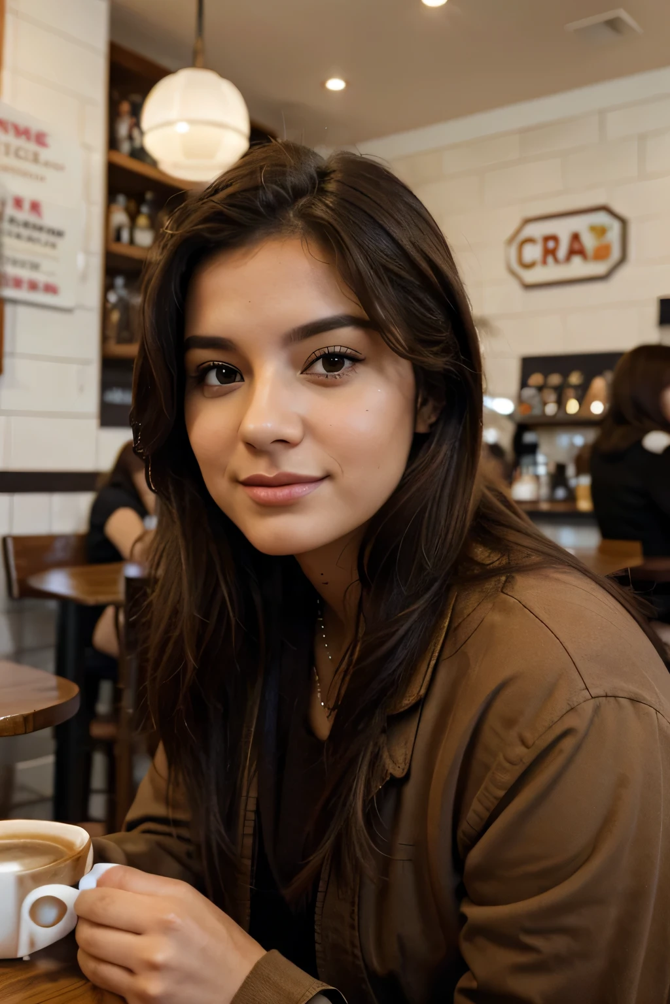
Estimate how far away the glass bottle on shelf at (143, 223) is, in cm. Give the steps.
Endpoints: (149, 191), (142, 247)
Actual size ≈ 26.9 cm
Size in the image = √((149 − 142)² + (247 − 191)²) = 56 px
Focal length ≈ 820 px
Depth = focal length × actual size ÷ size in the image = 820 × 26.9 ÷ 56 = 393.9 cm
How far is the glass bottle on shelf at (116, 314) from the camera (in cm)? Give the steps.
Endpoints: (115, 275), (119, 343)
Actual size ≈ 30.8 cm
Size in the image = √((119 − 115)² + (343 − 275)²) = 68 px
Depth = focal length × actual size ÷ size in the image = 820 × 30.8 ÷ 68 = 371.4 cm
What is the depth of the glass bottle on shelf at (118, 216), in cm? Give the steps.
Endpoints: (119, 193), (119, 242)
Actual size ≈ 22.7 cm
Size in the image = 242 − 193 = 49 px
Depth = focal length × actual size ÷ size in the image = 820 × 22.7 ÷ 49 = 379.9 cm
